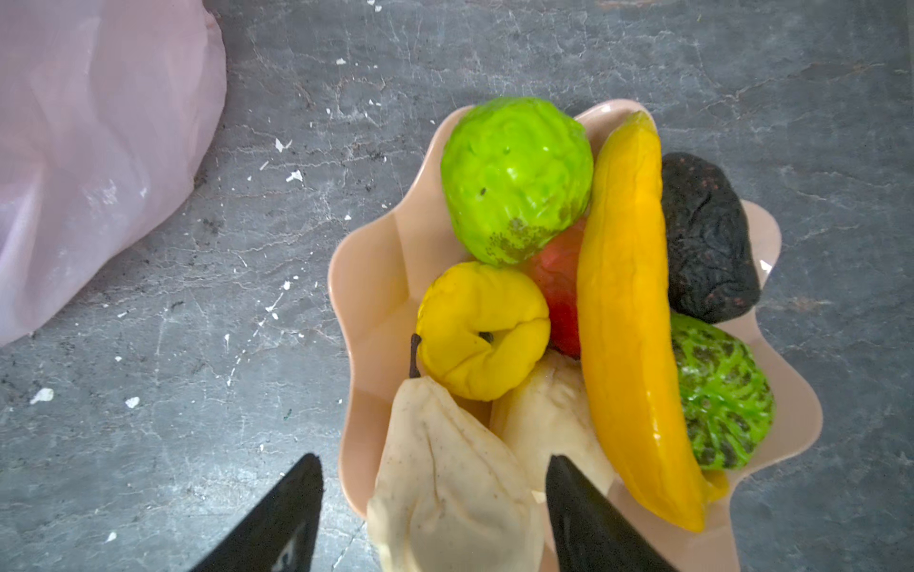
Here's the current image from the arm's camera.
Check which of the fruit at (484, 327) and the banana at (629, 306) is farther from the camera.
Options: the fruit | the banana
the fruit

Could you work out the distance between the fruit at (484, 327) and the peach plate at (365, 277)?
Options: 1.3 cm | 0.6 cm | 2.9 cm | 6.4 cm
6.4 cm

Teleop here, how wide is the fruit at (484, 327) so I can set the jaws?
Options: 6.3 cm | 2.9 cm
6.3 cm

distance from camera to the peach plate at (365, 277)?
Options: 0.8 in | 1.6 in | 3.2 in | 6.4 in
6.4 in

